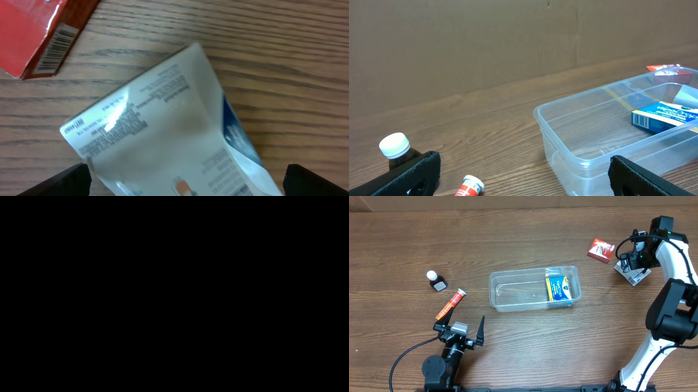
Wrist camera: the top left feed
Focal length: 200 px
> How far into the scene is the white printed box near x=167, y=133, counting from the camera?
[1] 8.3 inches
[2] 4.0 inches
[2] 4.0 inches
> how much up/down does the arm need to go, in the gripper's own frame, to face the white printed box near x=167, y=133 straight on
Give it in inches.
up 0.5 inches
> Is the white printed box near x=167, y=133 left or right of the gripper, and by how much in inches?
left 0.3 inches
